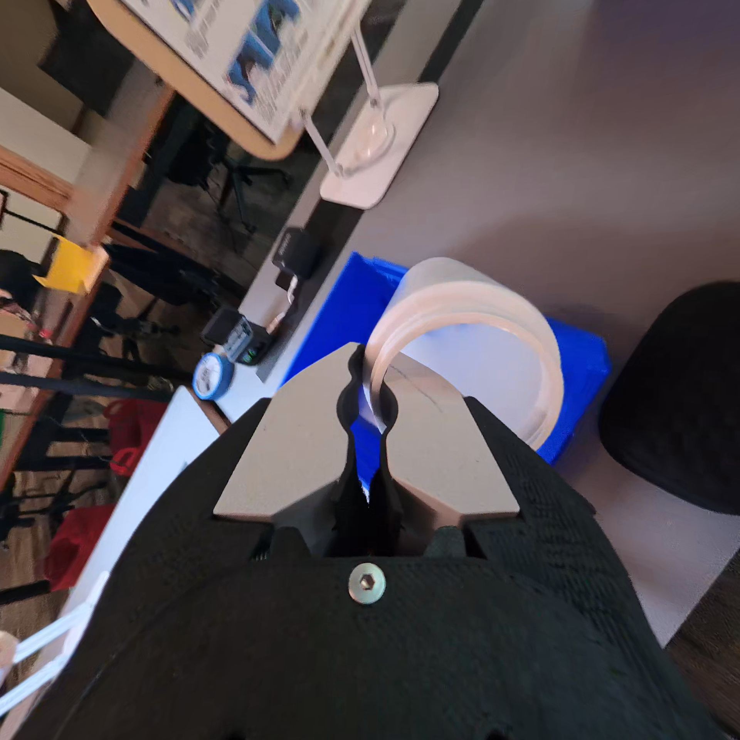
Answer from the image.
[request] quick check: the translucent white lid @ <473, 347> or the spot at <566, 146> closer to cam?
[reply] translucent white lid @ <473, 347>
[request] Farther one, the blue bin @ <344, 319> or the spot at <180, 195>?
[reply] spot at <180, 195>
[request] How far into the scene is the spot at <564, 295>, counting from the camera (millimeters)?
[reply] 345
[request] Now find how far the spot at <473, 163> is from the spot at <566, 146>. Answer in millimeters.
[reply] 115
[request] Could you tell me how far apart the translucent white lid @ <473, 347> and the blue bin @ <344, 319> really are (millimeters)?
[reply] 295
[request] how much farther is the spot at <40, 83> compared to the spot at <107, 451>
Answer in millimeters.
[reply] 1754
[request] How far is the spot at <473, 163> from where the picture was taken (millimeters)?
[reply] 444
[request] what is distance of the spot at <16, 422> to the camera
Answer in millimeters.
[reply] 1418
